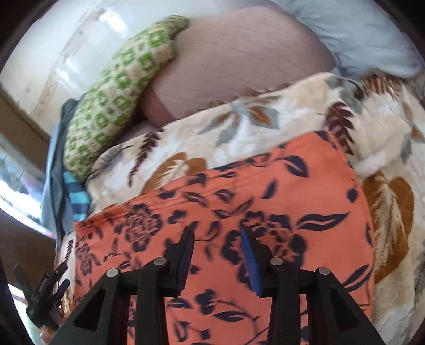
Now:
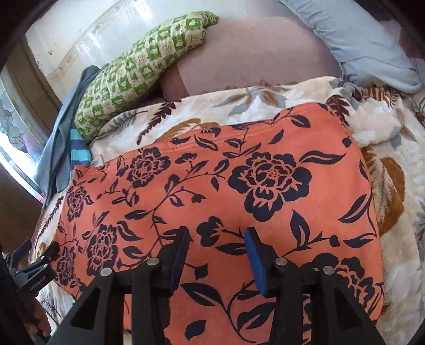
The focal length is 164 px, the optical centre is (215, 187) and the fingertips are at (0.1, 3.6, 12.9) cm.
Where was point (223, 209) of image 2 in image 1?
[219, 282]
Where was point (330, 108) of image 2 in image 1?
[331, 136]
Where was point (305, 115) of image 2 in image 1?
[301, 155]
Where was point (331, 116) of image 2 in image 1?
[333, 152]
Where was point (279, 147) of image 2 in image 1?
[273, 205]
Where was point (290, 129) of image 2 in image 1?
[285, 178]
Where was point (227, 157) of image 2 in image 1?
[219, 217]
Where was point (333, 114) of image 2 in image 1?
[336, 145]
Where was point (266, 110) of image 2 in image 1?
[257, 137]
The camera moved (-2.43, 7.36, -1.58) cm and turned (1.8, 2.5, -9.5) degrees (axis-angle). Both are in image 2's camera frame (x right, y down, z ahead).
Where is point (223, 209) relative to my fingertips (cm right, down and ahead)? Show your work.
In image 1: (219, 282)
Lens distortion: too large to triangulate
Depth: about 15.2 cm
Right of the camera = (x - centre x) * depth / focal length = (223 - 215) * 15.2 / 164 = 0.7 cm
Down from the camera = (y - centre y) * depth / focal length = (209 - 187) * 15.2 / 164 = 2.0 cm
From the fingertips = (right, down, depth) - fingertips = (0.7, 2.0, 15.2) - (0.1, 3.6, 12.9) = (0.6, -1.6, 2.3) cm
Would closing now pinch that exact spot? no
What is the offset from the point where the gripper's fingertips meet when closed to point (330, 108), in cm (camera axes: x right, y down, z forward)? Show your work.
In image 1: (331, 136)
Lens distortion: too large to triangulate
Depth: about 15.5 cm
Right of the camera: about 14.9 cm
Down from the camera: about -10.1 cm
From the fingertips = (right, down, depth) - fingertips = (14.9, -10.1, 15.5) - (0.1, 3.6, 12.9) = (14.8, -13.7, 2.6) cm
Would closing now pinch that exact spot? no
